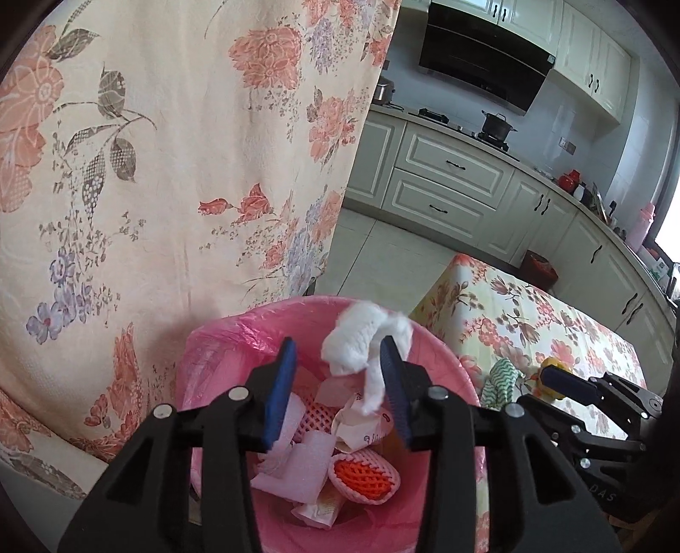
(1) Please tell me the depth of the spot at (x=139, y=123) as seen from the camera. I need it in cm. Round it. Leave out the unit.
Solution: 10
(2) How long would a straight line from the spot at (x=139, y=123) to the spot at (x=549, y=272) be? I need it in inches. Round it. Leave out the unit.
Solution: 76
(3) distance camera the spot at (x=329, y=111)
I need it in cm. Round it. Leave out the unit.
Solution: 34
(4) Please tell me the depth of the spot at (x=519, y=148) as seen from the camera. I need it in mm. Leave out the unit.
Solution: 1496
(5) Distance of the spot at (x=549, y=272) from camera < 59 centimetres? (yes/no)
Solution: No
